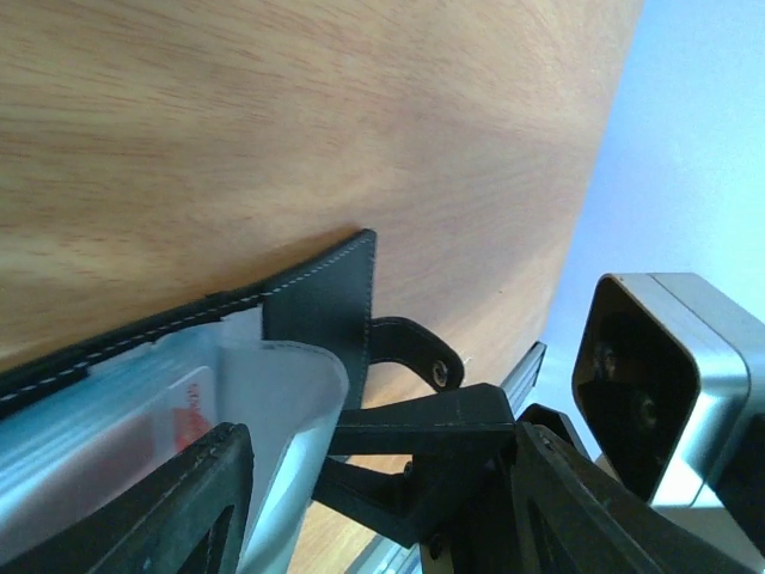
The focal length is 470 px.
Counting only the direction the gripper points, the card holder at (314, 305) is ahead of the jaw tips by 5 cm.
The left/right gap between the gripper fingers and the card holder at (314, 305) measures 2 cm to the left.
